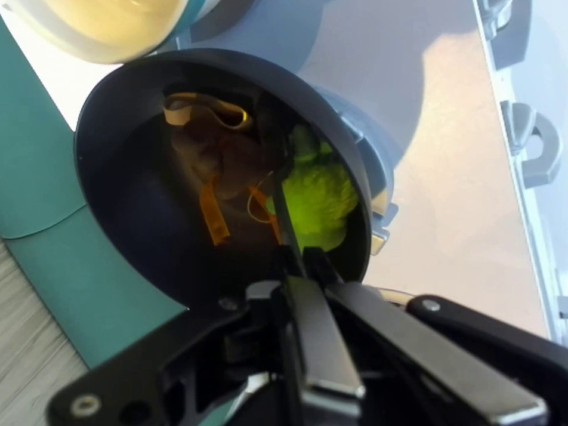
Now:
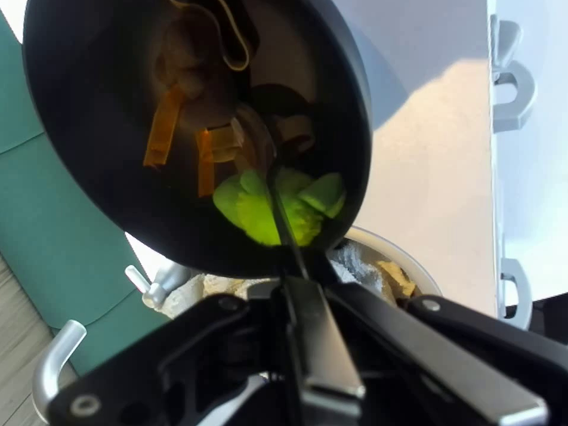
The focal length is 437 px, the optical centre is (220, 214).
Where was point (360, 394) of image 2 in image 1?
on the gripper
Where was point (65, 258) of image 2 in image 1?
[117, 319]
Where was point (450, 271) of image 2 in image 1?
hidden
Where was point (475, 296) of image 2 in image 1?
hidden
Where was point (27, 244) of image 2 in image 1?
[80, 309]
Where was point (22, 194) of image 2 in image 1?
[73, 262]
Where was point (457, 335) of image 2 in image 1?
on the gripper
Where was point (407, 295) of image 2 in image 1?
hidden
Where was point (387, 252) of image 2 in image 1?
hidden
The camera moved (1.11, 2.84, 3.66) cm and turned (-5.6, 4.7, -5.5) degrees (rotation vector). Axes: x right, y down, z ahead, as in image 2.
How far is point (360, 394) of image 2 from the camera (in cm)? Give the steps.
In image 1: it moves with the camera, so can't triangulate
Depth ≈ 7.4 cm
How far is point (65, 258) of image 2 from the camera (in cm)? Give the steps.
In image 1: (117, 319)
Lens distortion: small
Corrected for the turn = (117, 319) rotated by (5.6, -4.7, 5.5) degrees = (73, 265)
Disparity in x = 73 - 65 = 8 px, too small to triangulate
Depth ≈ 154.3 cm
